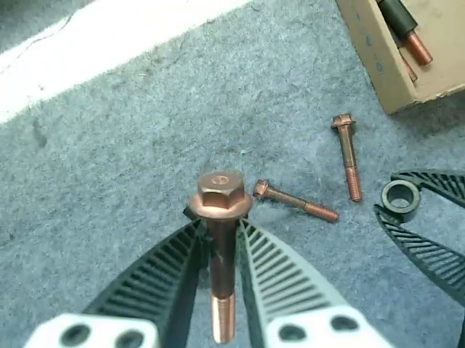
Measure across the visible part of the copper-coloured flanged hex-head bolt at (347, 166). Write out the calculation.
Actual span ~ 7.2 cm
Edge pixels: (342, 113), (350, 198)
Span in the image = sqrt((350 - 342)**2 + (198 - 113)**2) = 85 px
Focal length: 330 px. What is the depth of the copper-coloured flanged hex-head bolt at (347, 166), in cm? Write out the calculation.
Distance = focal length * actual span / span in the image = 330 * 7.2 / 85 = 28.0 cm
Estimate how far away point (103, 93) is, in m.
0.305
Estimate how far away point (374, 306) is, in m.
0.276
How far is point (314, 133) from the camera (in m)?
0.287
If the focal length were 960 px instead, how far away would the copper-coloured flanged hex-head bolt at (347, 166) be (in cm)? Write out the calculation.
Distance = focal length * actual span / span in the image = 960 * 7.2 / 85 = 81.3 cm
